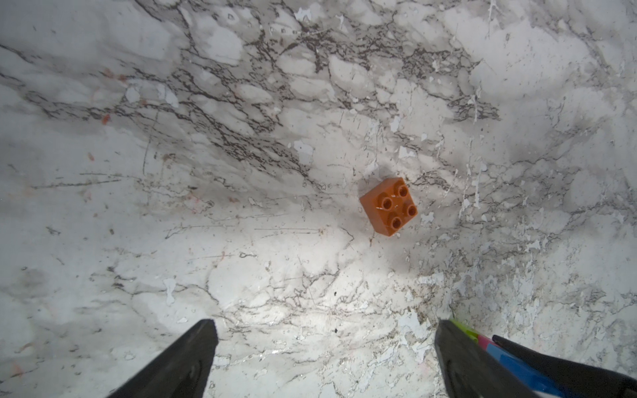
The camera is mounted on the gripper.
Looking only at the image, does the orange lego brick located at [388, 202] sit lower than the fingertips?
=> No.
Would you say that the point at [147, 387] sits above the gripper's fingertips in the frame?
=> No.
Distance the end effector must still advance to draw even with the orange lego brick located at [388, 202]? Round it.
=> 8 cm along the approach axis.
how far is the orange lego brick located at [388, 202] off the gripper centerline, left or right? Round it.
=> Maybe 5 cm to the right.
